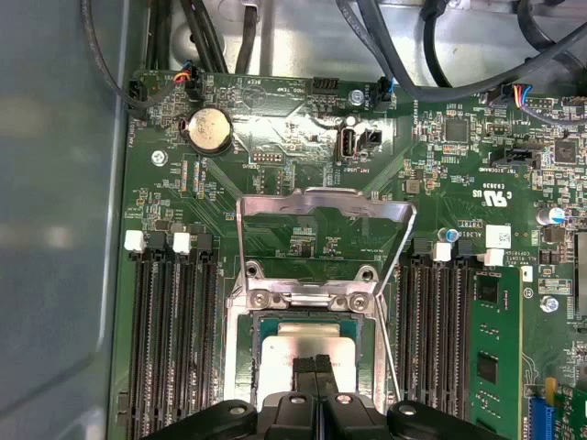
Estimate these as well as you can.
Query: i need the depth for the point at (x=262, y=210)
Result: 124 millimeters
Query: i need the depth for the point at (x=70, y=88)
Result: 130 millimeters
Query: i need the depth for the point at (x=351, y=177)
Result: 179 millimeters
